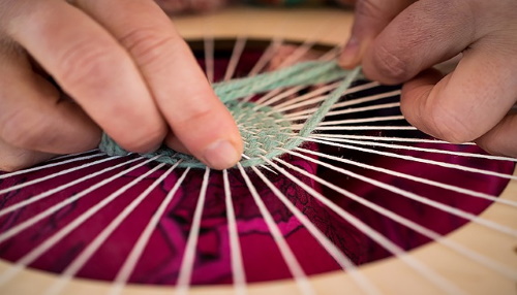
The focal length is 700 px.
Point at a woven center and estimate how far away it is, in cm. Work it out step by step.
Pixel: (251, 132)
Edges: (104, 151), (289, 126)
Apparent span = √((289 - 104)² + (151 - 126)²) = 187 px
True span ≈ 5.9 cm
Depth = focal length × true span / apparent span = 700 × 5.9 / 187 = 22.1 cm
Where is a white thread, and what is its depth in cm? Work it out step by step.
Pixel: (362, 120)
Edges: (317, 125), (403, 117)
Apparent span = √((403 - 317)² + (125 - 117)²) = 86 px
True span ≈ 2.8 cm
Depth = focal length × true span / apparent span = 700 × 2.8 / 86 = 22.8 cm
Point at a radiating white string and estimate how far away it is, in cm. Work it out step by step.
Pixel: (387, 139)
Edges: (314, 135), (474, 143)
Apparent span = √((474 - 314)² + (143 - 135)²) = 160 px
True span ≈ 4.9 cm
Depth = focal length × true span / apparent span = 700 × 4.9 / 160 = 21.4 cm
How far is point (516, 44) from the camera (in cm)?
19.9
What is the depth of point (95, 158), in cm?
21.1
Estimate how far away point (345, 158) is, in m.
0.214
